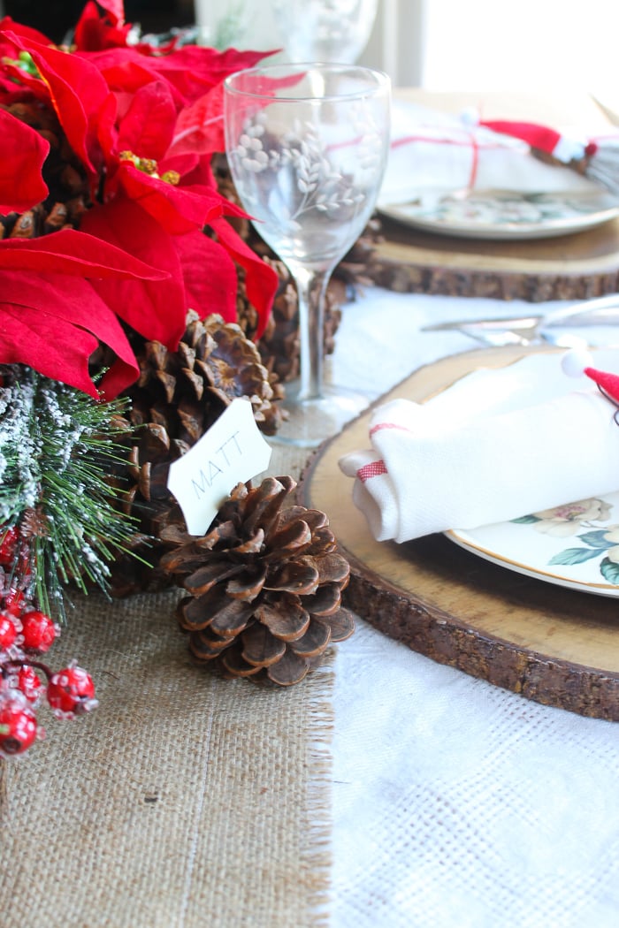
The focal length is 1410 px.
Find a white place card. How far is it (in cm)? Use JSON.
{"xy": [218, 465], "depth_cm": 50.0}
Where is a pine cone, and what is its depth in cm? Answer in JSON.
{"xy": [176, 427], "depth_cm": 53.4}
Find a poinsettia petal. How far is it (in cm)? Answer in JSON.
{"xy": [143, 294], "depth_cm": 53.3}
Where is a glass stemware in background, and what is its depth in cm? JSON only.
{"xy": [310, 198], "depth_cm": 59.2}
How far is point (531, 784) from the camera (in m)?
0.460
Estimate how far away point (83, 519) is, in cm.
48.4
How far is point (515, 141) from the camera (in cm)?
85.6
